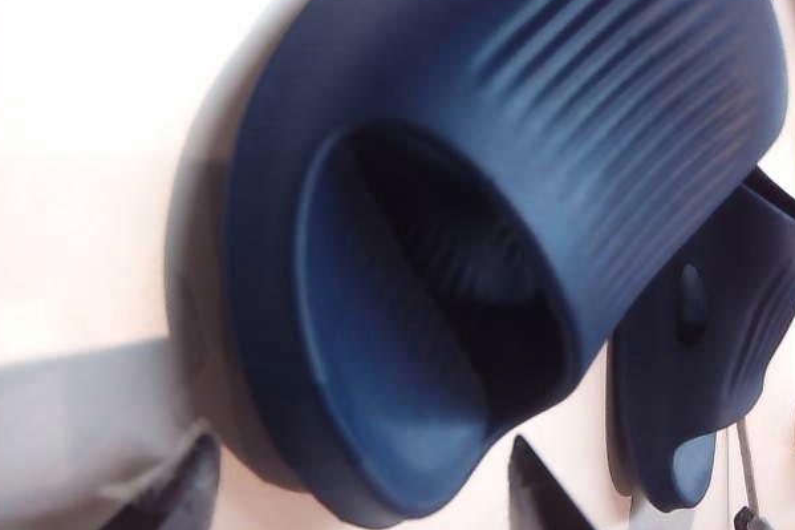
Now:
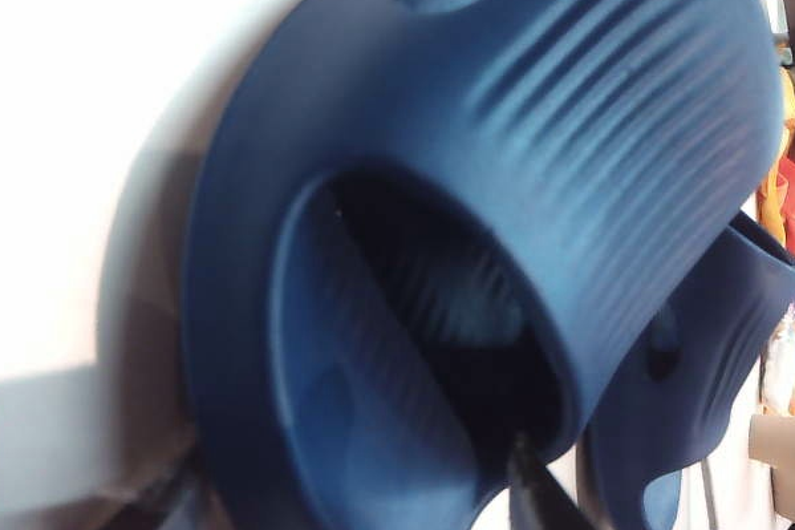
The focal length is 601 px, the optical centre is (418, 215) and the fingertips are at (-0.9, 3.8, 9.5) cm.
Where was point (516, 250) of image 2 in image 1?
[516, 199]
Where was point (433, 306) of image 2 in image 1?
[448, 263]
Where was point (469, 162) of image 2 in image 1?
[472, 120]
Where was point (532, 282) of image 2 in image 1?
[531, 229]
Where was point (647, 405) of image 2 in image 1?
[675, 370]
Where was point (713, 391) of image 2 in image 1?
[742, 356]
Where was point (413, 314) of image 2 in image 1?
[429, 267]
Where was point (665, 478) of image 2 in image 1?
[696, 444]
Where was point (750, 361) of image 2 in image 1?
[781, 328]
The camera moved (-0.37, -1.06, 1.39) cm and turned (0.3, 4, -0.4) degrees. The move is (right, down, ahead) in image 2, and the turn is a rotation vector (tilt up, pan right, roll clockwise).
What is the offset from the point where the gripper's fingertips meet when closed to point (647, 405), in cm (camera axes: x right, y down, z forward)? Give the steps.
Same point in image 1: (675, 370)
Lens distortion: small
With the camera's turn undone = (675, 370) rotated by (-0.3, -4, 0.4) degrees = (626, 371)
Disparity in y = 371 - 405 = -34 px
Pixels from centre = 371 - 215 = 156 px
Depth = (focal length * move down - pixels from centre * move ahead) / disparity = (601 * (-1.06) - 156 * 1.39) / (-34) = (-637.06 - 216.84) / (-34) = -853.9 / (-34) = 25.1 cm
Right of the camera = (x - centre x) * depth / focal length = (647 - 418) * 25.1 / 601 = 9.6 cm
Down from the camera = (y - centre y) * depth / focal length = (405 - 215) * 25.1 / 601 = 7.9 cm
Offset = (right, down, depth) - fingertips = (9.6, 7.9, 25.1) - (-0.9, 3.8, 9.5) = (10.5, 4.1, 15.6) cm
If I closed now, would that point be between the fingertips? no
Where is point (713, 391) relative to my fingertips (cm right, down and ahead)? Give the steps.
Same point in image 1: (742, 356)
Lens distortion: small
With the camera's turn undone = (742, 356) rotated by (-0.3, -4, 0.4) degrees = (689, 357)
Disparity in y = 357 - 391 = -34 px
Pixels from centre = 357 - 215 = 142 px
Depth = (focal length * move down - pixels from centre * move ahead) / disparity = (601 * (-1.06) - 142 * 1.39) / (-34) = (-637.06 - 197.38) / (-34) = -834.44 / (-34) = 24.5 cm
Right of the camera = (x - centre x) * depth / focal length = (713 - 418) * 24.5 / 601 = 12.0 cm
Down from the camera = (y - centre y) * depth / focal length = (391 - 215) * 24.5 / 601 = 7.2 cm
Offset = (right, down, depth) - fingertips = (12.0, 7.2, 24.5) - (-0.9, 3.8, 9.5) = (12.9, 3.4, 15.0) cm
If I closed now, would that point be between the fingertips? no
